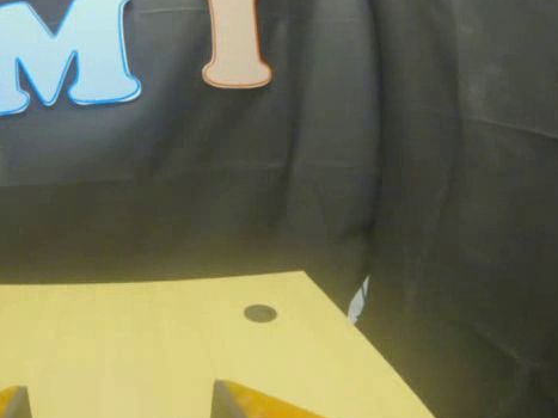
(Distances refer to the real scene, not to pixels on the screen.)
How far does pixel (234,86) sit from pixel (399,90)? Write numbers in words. fourteen inches
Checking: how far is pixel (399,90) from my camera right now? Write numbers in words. thirty inches
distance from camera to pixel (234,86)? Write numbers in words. twenty-nine inches
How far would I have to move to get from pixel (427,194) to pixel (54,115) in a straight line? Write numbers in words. thirty inches
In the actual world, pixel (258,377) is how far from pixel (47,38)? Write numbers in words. thirty-one inches
